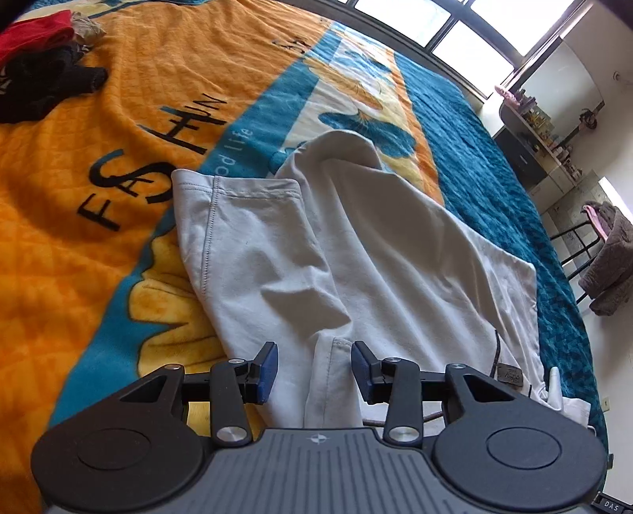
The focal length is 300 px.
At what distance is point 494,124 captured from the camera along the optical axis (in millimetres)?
1545

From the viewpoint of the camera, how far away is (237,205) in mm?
221

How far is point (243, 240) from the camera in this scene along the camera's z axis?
206 mm

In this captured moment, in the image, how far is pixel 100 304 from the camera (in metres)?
0.146

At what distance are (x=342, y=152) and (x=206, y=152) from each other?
0.145 meters

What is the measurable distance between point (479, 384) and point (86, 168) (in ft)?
0.989

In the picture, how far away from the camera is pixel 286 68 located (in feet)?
1.451

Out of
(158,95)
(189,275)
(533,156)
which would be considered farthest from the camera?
(533,156)

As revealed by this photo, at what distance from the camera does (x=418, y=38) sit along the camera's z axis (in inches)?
58.85

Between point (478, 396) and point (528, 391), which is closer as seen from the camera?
point (478, 396)

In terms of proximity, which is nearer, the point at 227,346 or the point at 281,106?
the point at 227,346

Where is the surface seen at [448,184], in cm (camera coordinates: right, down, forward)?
(22.1, -16.1, 45.4)

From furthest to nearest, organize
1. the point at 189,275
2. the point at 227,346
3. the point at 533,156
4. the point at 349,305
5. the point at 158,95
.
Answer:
the point at 533,156 > the point at 158,95 > the point at 349,305 > the point at 189,275 > the point at 227,346

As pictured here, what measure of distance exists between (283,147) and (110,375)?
283 mm

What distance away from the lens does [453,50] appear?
1499 millimetres

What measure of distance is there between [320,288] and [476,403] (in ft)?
0.491

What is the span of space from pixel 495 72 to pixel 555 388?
2.367 m

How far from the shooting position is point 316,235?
0.253m

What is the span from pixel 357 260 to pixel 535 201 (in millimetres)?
2395

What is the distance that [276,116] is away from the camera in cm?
34.0

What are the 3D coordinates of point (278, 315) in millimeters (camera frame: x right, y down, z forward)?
(-27, 24, 189)

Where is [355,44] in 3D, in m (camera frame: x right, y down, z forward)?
(0.131, -0.871, 0.831)
